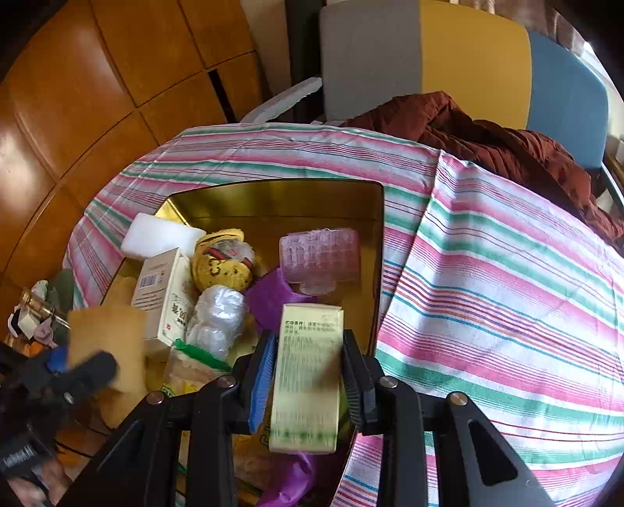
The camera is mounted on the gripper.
### Tell me the distance between the camera and point column 303, row 286. I need it in meters.
0.186m

### From where this photo was taken, how far away is point column 445, row 226 in meters?
0.228m

### Point column 406, row 293 and point column 352, row 80: which of them is farther from the lens?
point column 352, row 80

### how far apart point column 406, row 293 and point column 435, row 324
I need it in meters.
0.037m

### quick check: point column 482, row 163 or point column 435, row 324 closer to cam?
point column 435, row 324

### How far does point column 296, row 296 lie from the point of view of this shot in meters?
0.179m

### What is the Euclidean distance between point column 352, row 80 and point column 482, row 163 in meters?
0.625m

